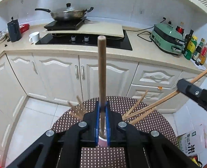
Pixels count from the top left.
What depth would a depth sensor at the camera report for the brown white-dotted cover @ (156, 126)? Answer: 0.401 meters
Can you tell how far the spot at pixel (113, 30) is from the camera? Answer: 0.712 meters
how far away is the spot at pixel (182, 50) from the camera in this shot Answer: 0.652 meters
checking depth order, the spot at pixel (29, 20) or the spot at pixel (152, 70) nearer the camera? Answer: The spot at pixel (152, 70)
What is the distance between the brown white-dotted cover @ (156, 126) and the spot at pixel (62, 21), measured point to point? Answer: 0.959 meters
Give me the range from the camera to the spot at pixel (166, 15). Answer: 0.793 meters
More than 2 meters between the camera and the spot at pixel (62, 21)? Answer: No
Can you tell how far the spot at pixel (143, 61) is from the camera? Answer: 0.634 meters
